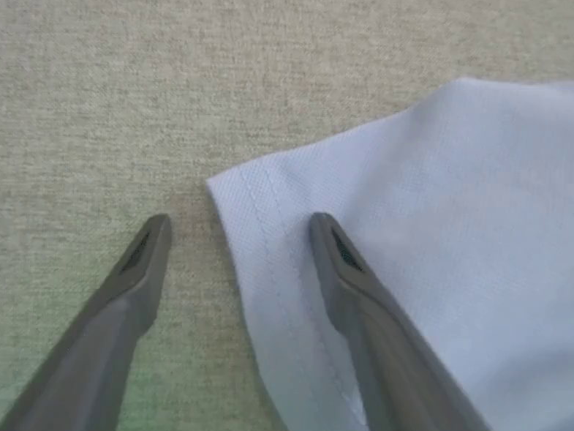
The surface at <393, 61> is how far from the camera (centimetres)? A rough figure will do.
12 cm
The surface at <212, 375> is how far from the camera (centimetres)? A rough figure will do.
10 cm
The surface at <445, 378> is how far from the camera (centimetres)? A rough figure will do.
7 cm
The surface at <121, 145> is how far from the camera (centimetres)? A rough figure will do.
10 cm
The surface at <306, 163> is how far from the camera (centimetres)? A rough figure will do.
11 cm
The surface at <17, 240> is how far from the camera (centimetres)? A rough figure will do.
9 cm
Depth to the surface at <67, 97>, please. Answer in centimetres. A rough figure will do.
10 cm
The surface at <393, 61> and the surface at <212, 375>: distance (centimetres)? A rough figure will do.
11 cm
